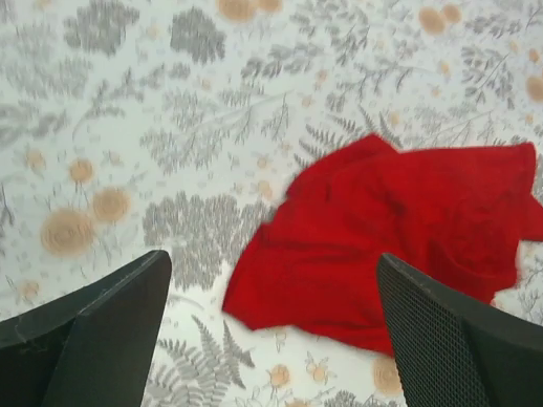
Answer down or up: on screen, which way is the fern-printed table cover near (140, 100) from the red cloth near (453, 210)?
up
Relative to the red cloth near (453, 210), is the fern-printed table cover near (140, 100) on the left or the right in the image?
left
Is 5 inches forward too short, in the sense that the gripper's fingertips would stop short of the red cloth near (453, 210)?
yes
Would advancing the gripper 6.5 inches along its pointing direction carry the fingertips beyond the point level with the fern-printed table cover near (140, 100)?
no
